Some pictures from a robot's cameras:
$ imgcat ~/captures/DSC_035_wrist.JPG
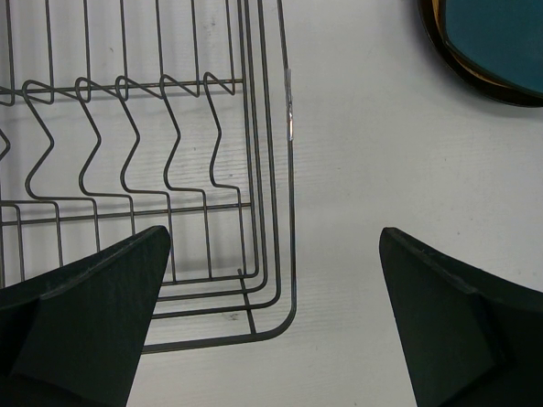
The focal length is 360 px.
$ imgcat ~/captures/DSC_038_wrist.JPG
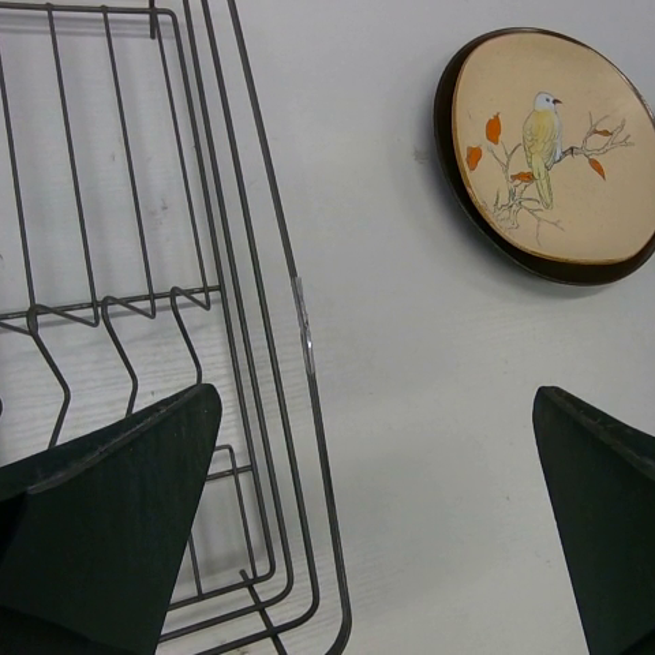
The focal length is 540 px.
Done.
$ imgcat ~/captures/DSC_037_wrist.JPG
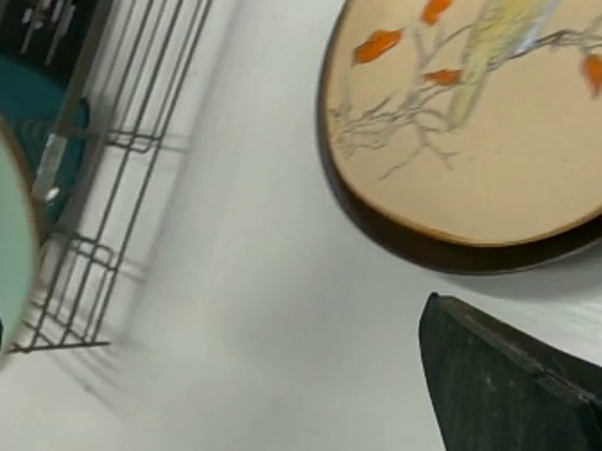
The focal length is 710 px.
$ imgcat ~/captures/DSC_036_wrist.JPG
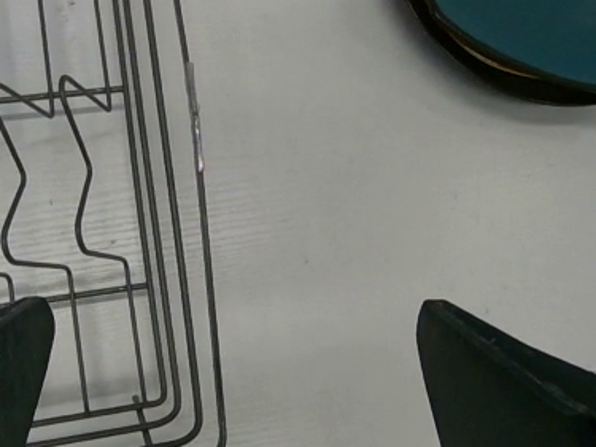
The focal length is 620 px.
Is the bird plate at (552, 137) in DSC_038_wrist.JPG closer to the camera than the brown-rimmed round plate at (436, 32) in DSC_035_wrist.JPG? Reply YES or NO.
NO
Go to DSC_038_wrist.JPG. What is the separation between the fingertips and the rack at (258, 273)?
22.4 centimetres
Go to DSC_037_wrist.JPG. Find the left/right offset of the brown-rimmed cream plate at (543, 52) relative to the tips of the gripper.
right by 15.2 centimetres
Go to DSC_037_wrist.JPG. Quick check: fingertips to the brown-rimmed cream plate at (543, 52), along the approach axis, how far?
18.2 centimetres
